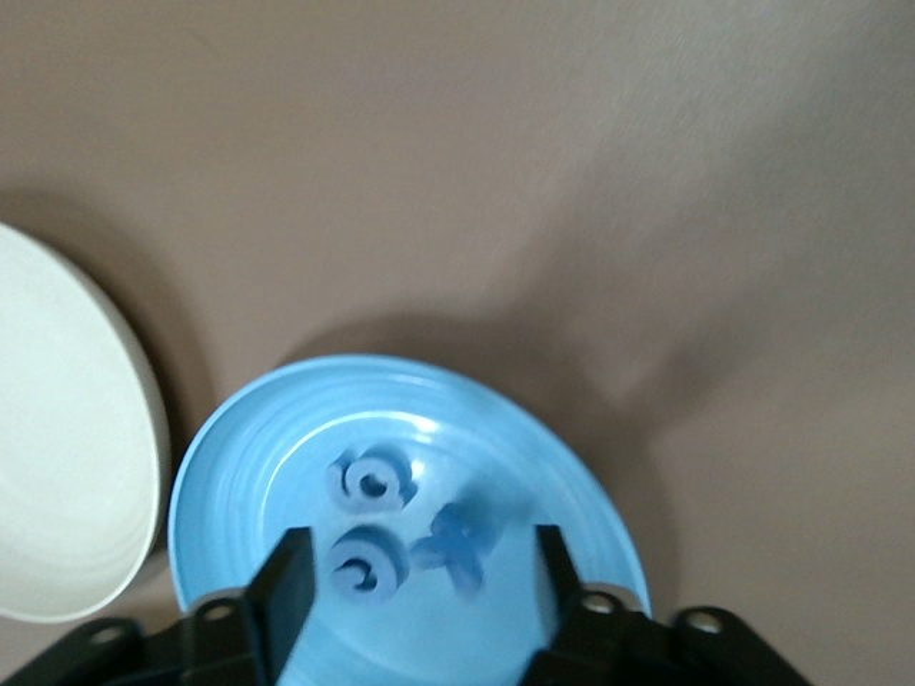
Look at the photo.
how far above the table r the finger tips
I'd estimate 0.064 m.
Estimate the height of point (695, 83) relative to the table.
Its height is 0.000 m.
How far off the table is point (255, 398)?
Its height is 0.026 m.
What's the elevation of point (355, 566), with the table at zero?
Its height is 0.018 m.
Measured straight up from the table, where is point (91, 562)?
Its height is 0.017 m.
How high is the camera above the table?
The camera is at 0.203 m.
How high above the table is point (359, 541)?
Its height is 0.018 m.
